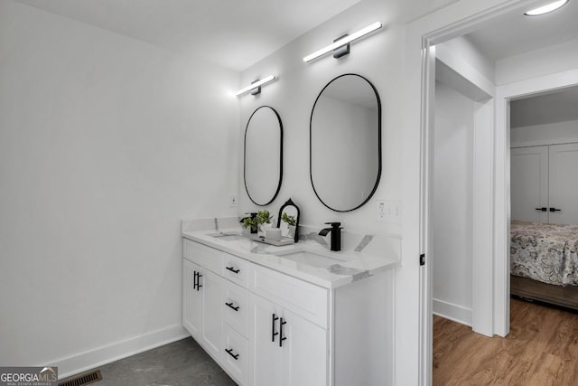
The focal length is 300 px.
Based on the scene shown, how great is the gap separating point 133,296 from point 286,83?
2.00 metres

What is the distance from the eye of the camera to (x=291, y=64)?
2.30m

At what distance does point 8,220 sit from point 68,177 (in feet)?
1.30

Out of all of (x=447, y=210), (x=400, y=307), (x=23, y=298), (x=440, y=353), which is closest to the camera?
(x=400, y=307)

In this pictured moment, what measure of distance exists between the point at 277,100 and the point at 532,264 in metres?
3.22

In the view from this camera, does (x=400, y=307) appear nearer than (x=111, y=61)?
Yes

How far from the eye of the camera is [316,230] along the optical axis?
2037mm

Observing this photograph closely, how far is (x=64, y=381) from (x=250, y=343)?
1309mm

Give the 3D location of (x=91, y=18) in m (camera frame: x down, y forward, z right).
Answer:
(-1.17, 2.03, -1.32)

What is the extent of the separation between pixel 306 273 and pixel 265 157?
1.41m

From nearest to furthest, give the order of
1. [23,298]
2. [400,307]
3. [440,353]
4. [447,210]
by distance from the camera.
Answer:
1. [400,307]
2. [23,298]
3. [440,353]
4. [447,210]

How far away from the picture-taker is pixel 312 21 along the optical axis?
2.03 meters

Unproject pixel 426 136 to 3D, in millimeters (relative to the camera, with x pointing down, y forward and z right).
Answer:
(-287, 1526, 695)

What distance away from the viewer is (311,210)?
2129 millimetres

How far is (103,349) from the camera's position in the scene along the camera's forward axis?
2135 mm

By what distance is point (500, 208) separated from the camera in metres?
2.49

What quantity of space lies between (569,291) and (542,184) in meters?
2.64

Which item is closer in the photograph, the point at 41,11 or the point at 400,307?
the point at 400,307

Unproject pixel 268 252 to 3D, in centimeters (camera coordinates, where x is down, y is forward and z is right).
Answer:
(35, 175, -12)

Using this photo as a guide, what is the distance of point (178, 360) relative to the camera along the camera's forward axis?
2.18 meters

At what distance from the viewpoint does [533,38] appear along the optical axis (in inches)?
86.3

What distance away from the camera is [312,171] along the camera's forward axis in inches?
83.1

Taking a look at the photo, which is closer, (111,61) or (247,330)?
(247,330)
